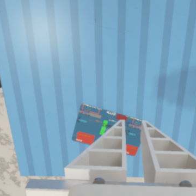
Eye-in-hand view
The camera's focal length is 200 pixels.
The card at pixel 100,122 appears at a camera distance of 25.2 cm.
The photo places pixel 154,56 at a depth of 21.6 cm.
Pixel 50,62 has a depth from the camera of 23.0 cm.
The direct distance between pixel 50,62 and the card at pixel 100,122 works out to 9.1 cm.
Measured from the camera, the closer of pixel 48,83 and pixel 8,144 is pixel 48,83.
